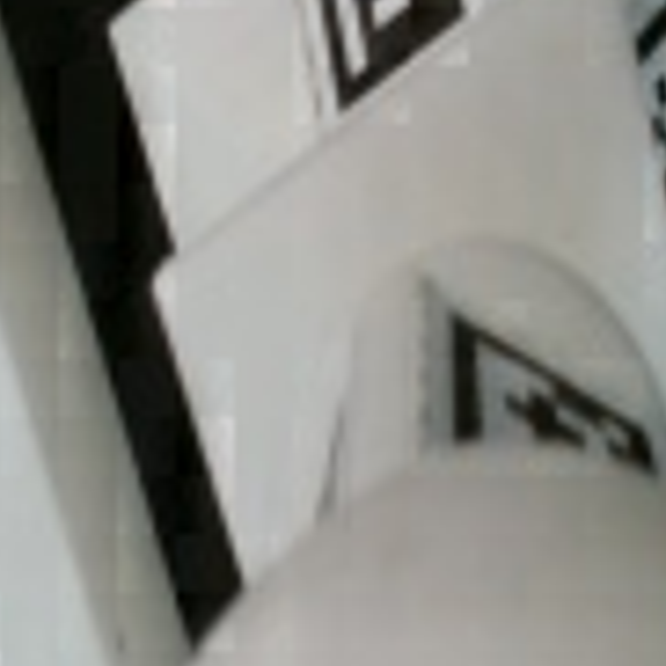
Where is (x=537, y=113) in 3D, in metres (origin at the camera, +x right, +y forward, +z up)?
(0.023, 0.127, 0.014)

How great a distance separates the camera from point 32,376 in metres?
0.180

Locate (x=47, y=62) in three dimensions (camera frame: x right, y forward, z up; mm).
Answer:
(-46, 194, 25)

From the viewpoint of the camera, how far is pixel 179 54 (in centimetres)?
18.4

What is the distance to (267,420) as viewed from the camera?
136 millimetres

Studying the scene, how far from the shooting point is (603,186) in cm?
12.7

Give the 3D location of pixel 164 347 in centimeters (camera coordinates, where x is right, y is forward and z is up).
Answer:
(-2.9, 20.1, -0.1)

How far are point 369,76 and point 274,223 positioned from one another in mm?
43

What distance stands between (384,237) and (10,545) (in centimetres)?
7.8

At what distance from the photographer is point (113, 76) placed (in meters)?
0.193

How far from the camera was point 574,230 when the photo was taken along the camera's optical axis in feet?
0.422

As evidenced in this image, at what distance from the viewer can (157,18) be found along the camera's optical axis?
0.184 meters

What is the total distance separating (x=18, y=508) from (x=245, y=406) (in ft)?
0.193

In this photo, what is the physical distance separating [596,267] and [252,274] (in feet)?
0.129

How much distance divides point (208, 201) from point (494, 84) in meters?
0.070

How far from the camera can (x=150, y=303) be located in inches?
7.85

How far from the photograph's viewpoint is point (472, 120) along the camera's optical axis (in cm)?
12.8
